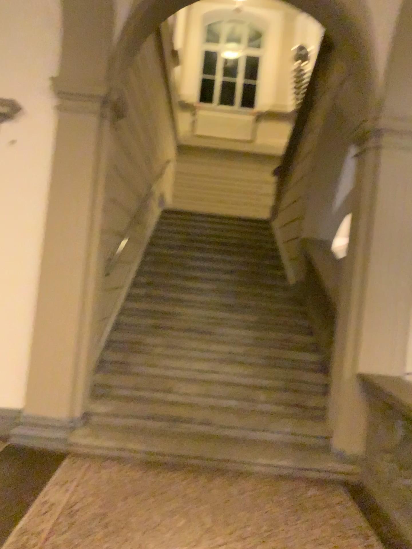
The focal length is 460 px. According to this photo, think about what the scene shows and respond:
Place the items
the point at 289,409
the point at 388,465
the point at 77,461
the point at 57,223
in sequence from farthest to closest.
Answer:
the point at 289,409
the point at 57,223
the point at 77,461
the point at 388,465

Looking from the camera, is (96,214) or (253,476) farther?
(96,214)

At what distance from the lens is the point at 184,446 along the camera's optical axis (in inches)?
148

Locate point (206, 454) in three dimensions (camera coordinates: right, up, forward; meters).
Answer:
(0.01, -1.50, 3.72)

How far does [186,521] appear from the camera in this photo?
2.86 metres

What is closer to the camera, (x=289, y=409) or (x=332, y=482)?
(x=332, y=482)

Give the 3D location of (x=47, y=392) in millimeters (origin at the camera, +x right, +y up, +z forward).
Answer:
(-1291, -1014, 3768)

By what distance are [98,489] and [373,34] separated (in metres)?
4.05

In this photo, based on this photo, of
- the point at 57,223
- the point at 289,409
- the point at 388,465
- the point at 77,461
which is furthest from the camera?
the point at 289,409

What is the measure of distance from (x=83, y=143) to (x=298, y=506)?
3222 millimetres

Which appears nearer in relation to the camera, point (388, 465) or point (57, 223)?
point (388, 465)

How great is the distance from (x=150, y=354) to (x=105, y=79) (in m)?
2.73

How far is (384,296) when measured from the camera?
3844mm

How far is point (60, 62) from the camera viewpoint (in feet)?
12.4

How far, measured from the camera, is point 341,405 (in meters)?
3.86

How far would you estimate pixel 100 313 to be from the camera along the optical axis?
493 cm

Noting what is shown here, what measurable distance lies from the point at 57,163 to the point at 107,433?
2273mm

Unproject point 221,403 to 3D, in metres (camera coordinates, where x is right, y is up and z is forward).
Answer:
(0.15, -1.25, 4.27)

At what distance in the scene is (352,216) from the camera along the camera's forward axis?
3.98 m

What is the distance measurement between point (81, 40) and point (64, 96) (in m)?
0.46

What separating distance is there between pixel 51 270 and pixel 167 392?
1595 millimetres

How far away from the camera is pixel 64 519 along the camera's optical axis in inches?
109

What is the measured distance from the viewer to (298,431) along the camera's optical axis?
4023 mm
